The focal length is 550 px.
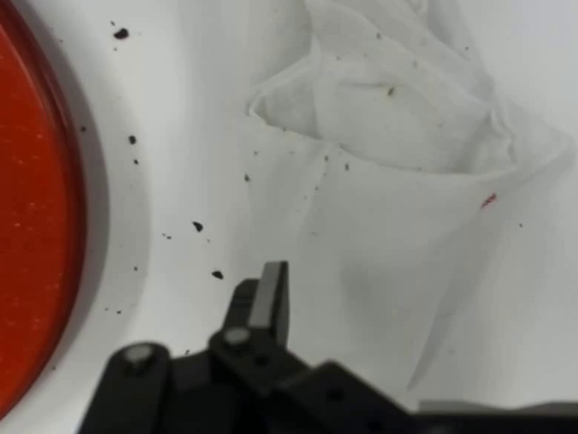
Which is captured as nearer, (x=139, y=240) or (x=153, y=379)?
(x=153, y=379)

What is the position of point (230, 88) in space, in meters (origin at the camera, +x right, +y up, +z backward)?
(-0.024, 0.055, -0.236)

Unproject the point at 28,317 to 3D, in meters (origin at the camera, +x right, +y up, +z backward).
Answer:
(-0.105, -0.041, -0.230)

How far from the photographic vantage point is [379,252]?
25.4cm

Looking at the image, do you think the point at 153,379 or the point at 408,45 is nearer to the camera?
the point at 153,379

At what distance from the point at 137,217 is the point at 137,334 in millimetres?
55

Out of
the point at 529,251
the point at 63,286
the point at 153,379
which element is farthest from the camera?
the point at 529,251

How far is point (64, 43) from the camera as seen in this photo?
0.748 ft

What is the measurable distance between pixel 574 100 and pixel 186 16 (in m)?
0.177

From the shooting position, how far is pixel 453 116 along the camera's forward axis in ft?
0.793

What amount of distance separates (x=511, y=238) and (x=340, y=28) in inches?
5.01

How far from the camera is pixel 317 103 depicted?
0.238 metres

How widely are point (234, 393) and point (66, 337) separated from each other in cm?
17.2

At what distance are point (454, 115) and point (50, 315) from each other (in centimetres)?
19.1

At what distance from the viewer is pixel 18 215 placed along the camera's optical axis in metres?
0.220

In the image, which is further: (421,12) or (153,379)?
(421,12)

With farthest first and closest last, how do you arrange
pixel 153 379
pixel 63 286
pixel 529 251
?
pixel 529 251 → pixel 63 286 → pixel 153 379

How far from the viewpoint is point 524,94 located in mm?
243

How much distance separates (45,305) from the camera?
227mm

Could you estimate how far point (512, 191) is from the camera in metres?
0.252

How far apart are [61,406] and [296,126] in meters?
0.169

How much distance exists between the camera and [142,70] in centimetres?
23.2

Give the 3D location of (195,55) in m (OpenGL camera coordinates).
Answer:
(-0.039, 0.067, -0.232)
